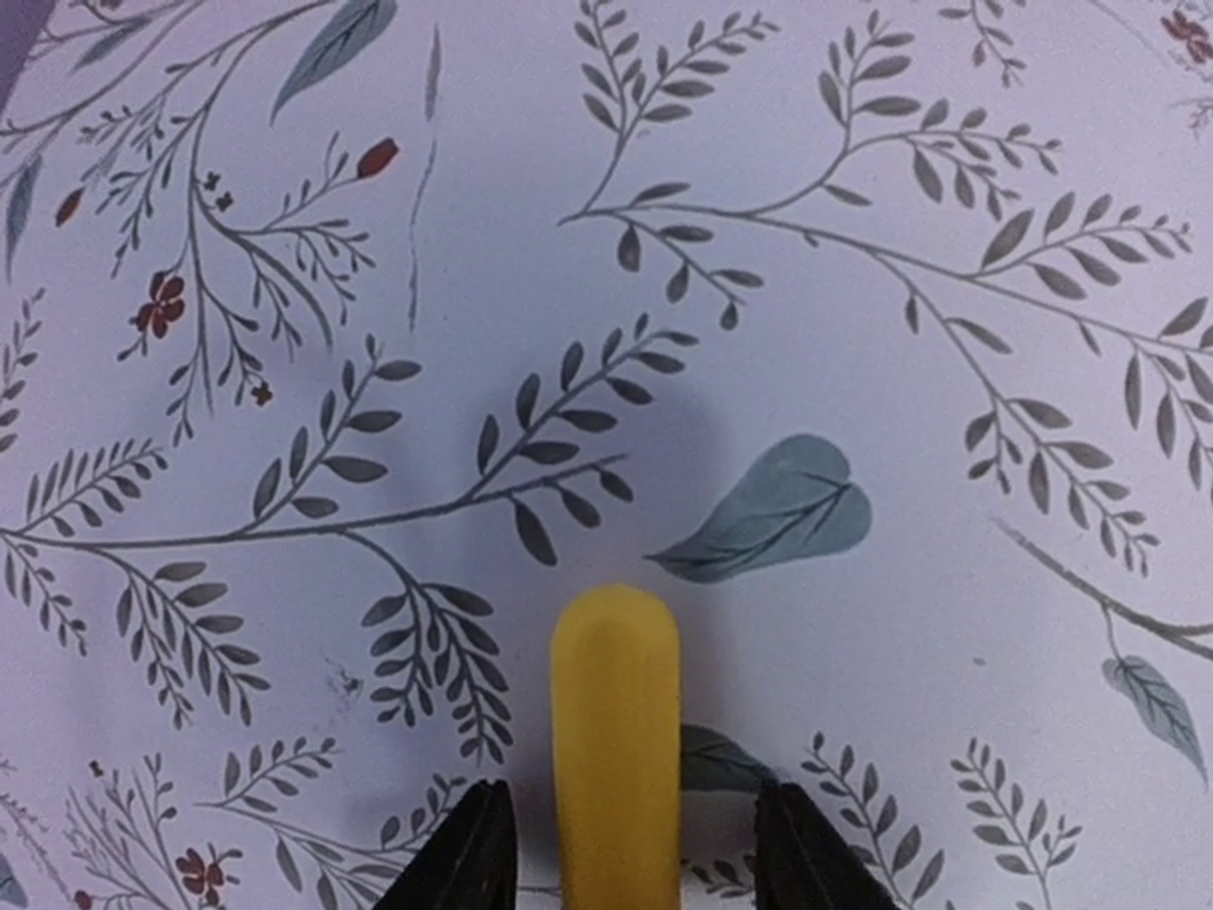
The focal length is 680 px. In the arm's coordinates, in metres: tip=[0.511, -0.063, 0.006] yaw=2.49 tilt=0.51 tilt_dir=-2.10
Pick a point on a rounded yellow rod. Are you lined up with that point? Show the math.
Rounded yellow rod: pixel (614, 683)
Spot straight below the gripper: (635, 815)
Error right in the picture ≈ -0.002 m
Error up in the picture ≈ 0.024 m
Picture right, in the arm's axes = (cos(yaw), sin(yaw)) = (cos(2.49), sin(2.49)) = (-0.795, 0.606)
Picture up, in the arm's axes = (-sin(yaw), cos(yaw)) = (-0.606, -0.795)
Move = error right × picture right + error up × picture up = -0.002 × (-0.795, 0.606) + 0.024 × (-0.606, -0.795) = (-0.013, -0.020) m
Goal = tip + move = (0.511, -0.063) + (-0.013, -0.020) = (0.498, -0.083) m
Length of the move = √((-0.013)² + (-0.020)²) = 0.024 m
Lined up (within 0.02 m)? 0.024 ≥ 0.02, so no
